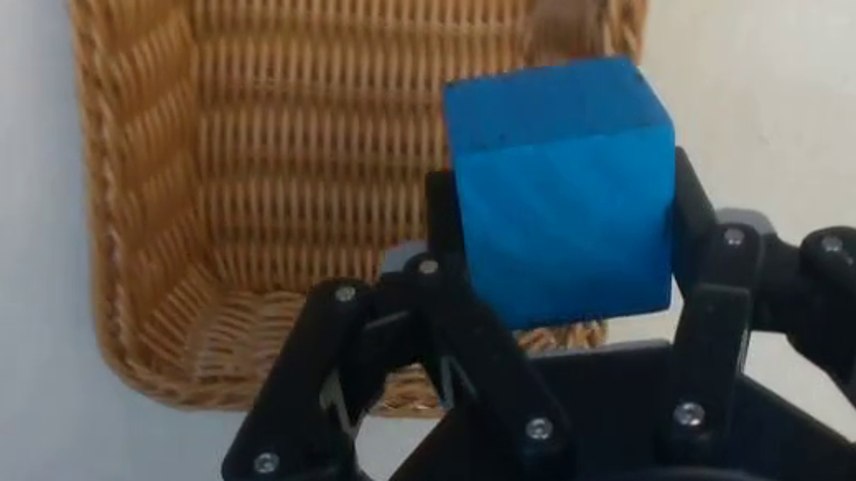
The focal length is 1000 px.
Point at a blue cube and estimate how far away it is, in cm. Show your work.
Position in the image: (563, 149)
Endpoints: (462, 209), (674, 177)
Size in the image = √((674 − 462)² + (209 − 177)²) = 214 px
Physical size ≈ 4.2 cm
Distance = focal length × physical size / size in the image = 1000 × 4.2 / 214 = 19.6 cm
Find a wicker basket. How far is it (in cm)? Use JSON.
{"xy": [264, 73], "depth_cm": 38.0}
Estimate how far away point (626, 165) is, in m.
0.196
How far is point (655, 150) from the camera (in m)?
0.194
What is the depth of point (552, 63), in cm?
36.5
